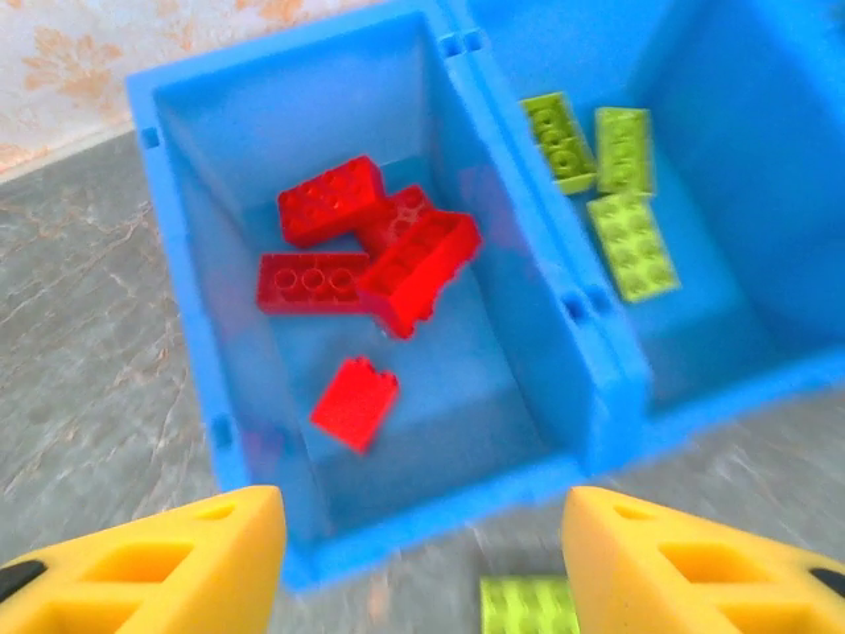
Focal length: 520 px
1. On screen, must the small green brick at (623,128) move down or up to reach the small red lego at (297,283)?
Down
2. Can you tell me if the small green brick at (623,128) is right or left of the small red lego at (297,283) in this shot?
Right
